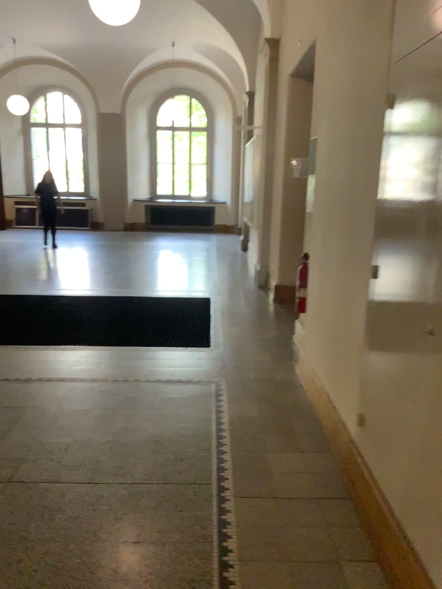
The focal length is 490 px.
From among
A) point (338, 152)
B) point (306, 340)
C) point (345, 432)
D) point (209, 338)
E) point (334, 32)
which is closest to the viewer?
point (345, 432)

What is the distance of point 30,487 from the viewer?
2.35 meters

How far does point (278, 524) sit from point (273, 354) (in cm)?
221

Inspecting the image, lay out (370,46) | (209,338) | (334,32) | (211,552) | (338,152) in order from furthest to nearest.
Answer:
(209,338) > (334,32) > (338,152) > (370,46) > (211,552)

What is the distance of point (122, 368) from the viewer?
3.88 m

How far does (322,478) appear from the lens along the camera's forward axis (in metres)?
2.49

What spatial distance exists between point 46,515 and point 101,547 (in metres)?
0.34

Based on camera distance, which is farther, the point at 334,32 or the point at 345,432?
the point at 334,32

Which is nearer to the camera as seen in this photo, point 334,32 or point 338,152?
point 338,152

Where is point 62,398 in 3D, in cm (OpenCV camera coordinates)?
(-106, 74, 331)

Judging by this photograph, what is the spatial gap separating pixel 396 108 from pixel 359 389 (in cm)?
122

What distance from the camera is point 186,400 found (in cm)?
335

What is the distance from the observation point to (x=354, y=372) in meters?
2.34

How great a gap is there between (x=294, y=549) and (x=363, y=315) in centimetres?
101

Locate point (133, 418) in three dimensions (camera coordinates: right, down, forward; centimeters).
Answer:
(-54, 81, 305)

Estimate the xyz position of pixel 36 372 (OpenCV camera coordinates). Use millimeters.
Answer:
(-1382, 639, 3715)

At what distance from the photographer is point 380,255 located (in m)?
1.88

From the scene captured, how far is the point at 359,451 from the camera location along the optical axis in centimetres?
229

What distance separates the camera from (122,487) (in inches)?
93.0

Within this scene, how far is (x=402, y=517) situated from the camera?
1696mm

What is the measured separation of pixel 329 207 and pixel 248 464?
1.51 metres

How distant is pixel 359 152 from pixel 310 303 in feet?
3.81
